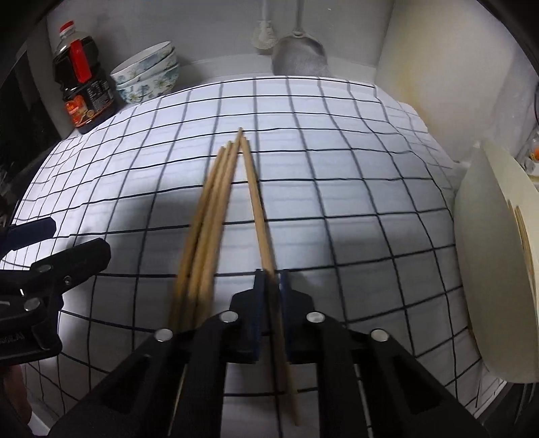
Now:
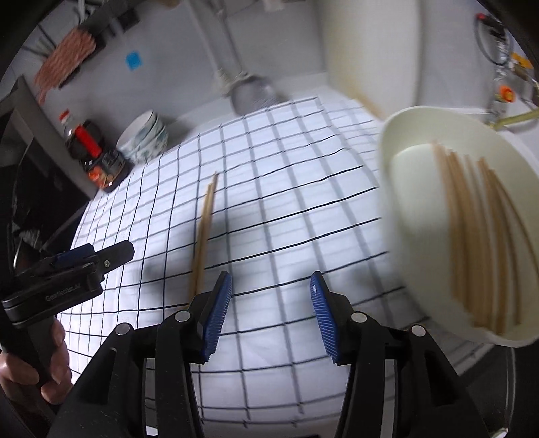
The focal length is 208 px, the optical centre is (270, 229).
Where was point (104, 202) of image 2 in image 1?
[74, 144]
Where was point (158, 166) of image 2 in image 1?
[156, 107]
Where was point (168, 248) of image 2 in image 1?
[150, 225]
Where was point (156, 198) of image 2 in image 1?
[143, 146]
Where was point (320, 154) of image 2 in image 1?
[384, 148]
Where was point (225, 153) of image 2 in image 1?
[257, 110]
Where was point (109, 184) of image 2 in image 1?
[88, 121]
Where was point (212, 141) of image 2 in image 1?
[240, 92]
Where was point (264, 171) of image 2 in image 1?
[315, 145]
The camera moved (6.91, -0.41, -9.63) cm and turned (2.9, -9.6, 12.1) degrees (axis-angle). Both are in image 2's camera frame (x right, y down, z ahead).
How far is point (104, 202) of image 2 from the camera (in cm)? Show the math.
Match in image 1: (74, 144)
Lens distortion: too large to triangulate
Estimated depth ≈ 39.0 cm
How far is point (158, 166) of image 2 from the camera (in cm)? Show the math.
Match in image 1: (156, 107)
Lens distortion: too large to triangulate
Estimated depth ≈ 36.2 cm
